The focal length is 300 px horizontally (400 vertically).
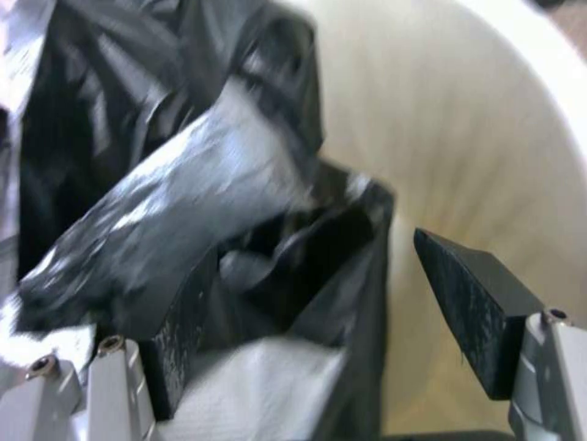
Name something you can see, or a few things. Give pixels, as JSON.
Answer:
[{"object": "trash bag", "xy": [184, 184]}]

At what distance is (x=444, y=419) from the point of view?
31.2 cm

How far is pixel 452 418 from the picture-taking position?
307 millimetres

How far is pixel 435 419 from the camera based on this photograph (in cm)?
31.8

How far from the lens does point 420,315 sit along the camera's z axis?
350 millimetres

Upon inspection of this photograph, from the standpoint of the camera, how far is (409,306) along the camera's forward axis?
0.356m

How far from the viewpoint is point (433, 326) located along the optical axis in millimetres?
344

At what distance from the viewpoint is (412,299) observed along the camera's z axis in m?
0.356

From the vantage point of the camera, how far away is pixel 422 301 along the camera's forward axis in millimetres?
352
